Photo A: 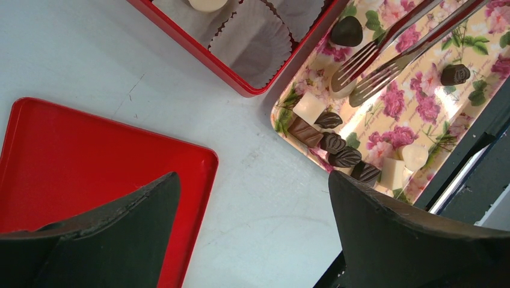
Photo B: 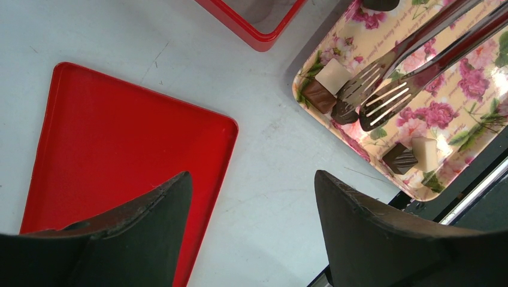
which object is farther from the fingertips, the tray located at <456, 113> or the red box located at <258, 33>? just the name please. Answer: The tray.
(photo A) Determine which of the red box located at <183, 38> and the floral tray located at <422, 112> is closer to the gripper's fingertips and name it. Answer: The red box.
